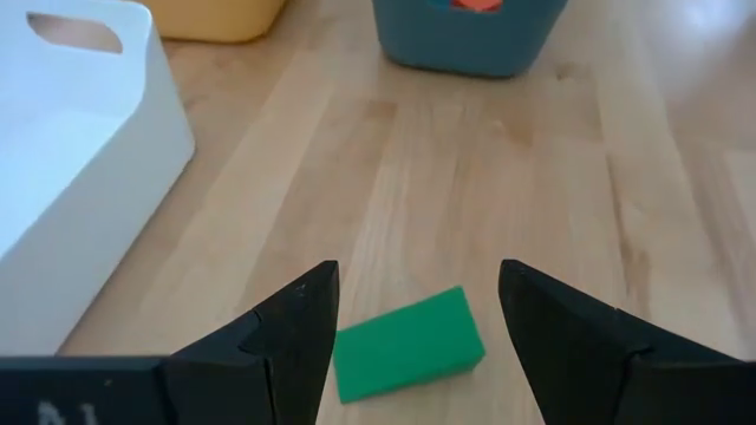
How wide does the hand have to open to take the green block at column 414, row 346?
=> about 3.0 cm
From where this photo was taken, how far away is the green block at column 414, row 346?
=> about 15.8 cm
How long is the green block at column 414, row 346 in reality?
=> about 6.2 cm
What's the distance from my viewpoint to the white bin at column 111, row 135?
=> about 17.0 cm
